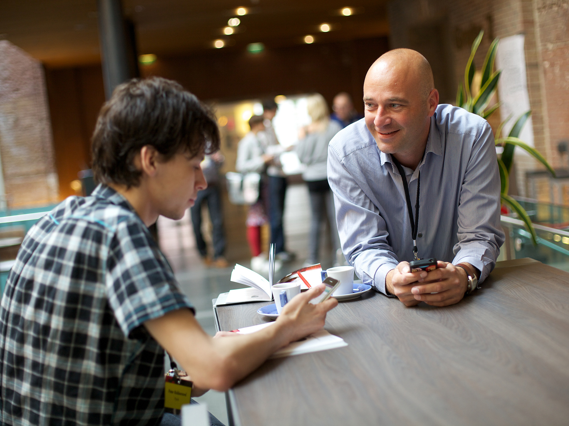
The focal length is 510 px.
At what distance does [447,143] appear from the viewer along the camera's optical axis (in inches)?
73.0

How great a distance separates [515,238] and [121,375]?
267cm

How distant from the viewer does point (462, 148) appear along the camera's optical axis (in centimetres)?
183

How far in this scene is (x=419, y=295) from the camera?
4.64ft

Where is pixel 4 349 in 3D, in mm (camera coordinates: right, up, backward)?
(-608, -297, -1112)

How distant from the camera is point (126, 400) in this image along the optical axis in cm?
109

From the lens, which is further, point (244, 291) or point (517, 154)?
point (517, 154)

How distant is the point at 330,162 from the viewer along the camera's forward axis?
1975 millimetres

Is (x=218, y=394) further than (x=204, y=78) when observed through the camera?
No

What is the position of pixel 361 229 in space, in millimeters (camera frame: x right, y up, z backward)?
(271, -60, -1813)

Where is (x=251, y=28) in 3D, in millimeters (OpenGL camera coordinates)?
(-668, 3718, -10305)

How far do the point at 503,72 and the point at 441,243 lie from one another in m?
5.55

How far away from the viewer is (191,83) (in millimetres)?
12938

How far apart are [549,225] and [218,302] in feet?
6.95

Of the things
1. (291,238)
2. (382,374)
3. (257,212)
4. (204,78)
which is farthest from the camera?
(204,78)

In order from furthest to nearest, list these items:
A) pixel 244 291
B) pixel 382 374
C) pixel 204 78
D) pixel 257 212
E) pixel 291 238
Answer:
pixel 204 78
pixel 291 238
pixel 257 212
pixel 244 291
pixel 382 374

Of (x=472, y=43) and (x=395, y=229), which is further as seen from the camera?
(x=472, y=43)

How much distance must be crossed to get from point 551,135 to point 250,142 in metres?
3.58

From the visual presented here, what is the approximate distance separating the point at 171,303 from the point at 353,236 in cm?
95

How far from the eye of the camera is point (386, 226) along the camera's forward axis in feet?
6.27

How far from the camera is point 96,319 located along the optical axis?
103 cm

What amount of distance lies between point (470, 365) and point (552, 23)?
5.73 m

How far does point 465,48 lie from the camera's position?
7.79 m
